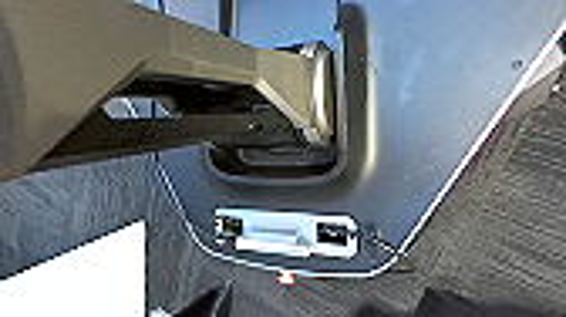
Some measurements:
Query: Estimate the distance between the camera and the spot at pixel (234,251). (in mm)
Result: 456 mm.
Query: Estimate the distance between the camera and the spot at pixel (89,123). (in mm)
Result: 127 mm.
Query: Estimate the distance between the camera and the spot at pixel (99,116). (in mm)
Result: 131 mm.
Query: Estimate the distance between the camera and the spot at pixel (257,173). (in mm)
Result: 438 mm.
